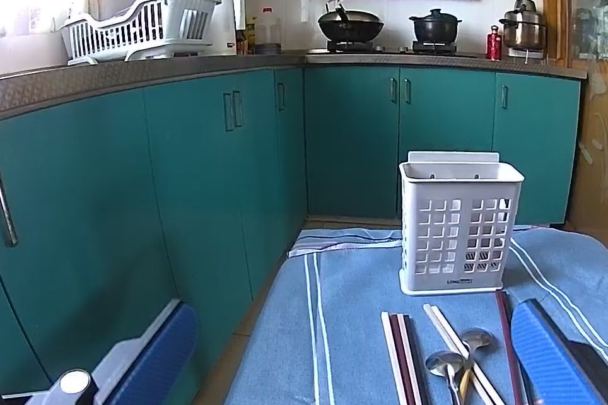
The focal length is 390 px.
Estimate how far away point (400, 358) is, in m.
0.38
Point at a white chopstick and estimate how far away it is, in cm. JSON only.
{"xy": [386, 324], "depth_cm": 42.8}
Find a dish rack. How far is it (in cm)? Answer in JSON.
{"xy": [165, 22], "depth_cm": 78.3}
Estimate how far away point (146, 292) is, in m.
0.64
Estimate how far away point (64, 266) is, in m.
0.43
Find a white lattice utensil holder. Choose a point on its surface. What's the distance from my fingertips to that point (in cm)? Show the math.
Where the fingertips would meet: at (352, 292), depth ≈ 13.1 cm
White lattice utensil holder: at (460, 199), depth ≈ 43.8 cm
Ahead = object depth − fingertip depth = 43.8 − 13.1 = 30.7 cm
Right of the fingertips ≈ 12.3 cm
Down from the fingertips ≈ -2.6 cm
Total distance = √(ahead² + right² + down²) = √(30.7² + 12.3² + (-2.6)²) = 33.2 cm
